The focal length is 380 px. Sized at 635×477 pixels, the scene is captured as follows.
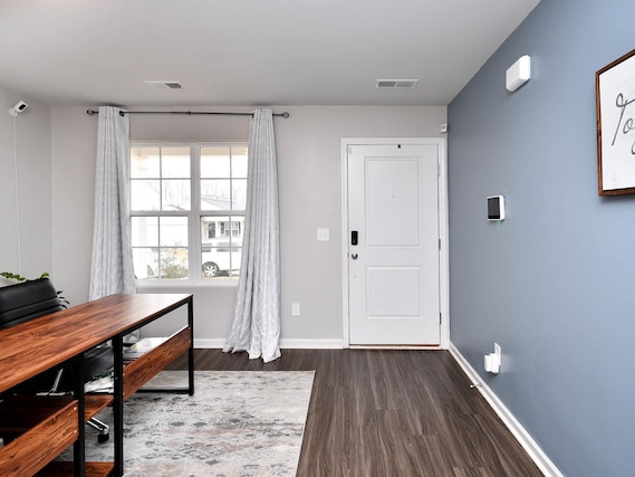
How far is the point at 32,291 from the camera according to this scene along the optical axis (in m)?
2.35

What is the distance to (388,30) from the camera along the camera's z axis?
7.80 ft

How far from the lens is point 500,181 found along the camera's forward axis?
2.52 metres

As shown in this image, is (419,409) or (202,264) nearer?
(419,409)

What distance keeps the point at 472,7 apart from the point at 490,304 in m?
1.90

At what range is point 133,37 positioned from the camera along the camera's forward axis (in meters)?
2.49

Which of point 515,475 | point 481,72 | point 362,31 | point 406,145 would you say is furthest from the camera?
point 406,145

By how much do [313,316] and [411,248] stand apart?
3.99ft

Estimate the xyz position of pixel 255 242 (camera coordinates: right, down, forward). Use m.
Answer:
(-0.61, 0.04, 3.75)

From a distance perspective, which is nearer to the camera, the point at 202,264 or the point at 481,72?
the point at 481,72

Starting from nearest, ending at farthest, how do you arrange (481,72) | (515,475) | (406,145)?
(515,475) < (481,72) < (406,145)

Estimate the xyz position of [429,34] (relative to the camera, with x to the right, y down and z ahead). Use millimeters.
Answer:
(710, -1297, 2414)

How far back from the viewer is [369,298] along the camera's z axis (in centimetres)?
389

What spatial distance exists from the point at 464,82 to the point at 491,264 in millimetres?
1577

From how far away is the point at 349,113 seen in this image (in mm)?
3869

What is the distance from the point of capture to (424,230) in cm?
386

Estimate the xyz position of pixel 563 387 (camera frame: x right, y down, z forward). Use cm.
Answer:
(117, 71, 180)

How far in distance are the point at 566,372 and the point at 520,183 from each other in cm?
105

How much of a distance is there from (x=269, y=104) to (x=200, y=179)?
104 centimetres

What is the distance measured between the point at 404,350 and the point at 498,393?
132 cm

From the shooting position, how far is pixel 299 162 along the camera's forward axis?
3891 mm

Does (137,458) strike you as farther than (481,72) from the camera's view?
No

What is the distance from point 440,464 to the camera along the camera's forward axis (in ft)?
6.52
